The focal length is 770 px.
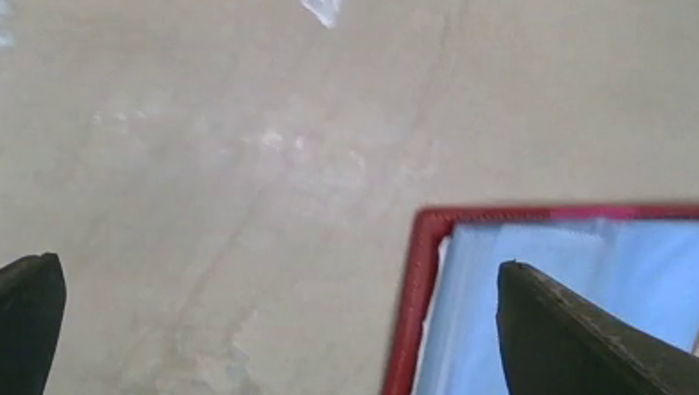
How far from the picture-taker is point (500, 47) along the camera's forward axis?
283 millimetres

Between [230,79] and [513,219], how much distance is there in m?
0.130

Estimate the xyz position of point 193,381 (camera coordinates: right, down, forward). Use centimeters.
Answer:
(-6.1, 7.1, 30.3)

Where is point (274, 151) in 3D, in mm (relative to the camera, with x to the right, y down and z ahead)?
(-27, -16, 271)

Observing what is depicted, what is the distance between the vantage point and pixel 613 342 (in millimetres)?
102

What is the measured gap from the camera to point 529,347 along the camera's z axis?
0.421 ft

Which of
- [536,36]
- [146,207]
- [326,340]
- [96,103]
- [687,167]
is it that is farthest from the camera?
[687,167]

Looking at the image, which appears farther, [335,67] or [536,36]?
[536,36]

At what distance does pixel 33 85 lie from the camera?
23.4 cm

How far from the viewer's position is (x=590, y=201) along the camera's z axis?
32.8 cm

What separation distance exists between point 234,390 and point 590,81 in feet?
0.609

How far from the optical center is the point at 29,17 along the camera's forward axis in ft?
0.741

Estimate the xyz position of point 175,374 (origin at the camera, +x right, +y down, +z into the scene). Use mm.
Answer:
(-67, 68, 298)

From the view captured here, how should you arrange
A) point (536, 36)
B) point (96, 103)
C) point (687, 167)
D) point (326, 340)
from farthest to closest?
1. point (687, 167)
2. point (326, 340)
3. point (536, 36)
4. point (96, 103)

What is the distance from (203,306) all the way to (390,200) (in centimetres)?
8.1

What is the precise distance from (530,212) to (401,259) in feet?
0.190

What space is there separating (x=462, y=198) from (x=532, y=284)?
7.07 inches

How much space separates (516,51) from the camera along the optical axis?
28.6 cm

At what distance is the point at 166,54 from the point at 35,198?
6.5cm

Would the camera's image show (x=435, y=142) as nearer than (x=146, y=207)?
No

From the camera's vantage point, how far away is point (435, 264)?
0.314m

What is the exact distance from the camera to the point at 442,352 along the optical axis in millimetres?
324

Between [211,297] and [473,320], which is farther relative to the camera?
[473,320]
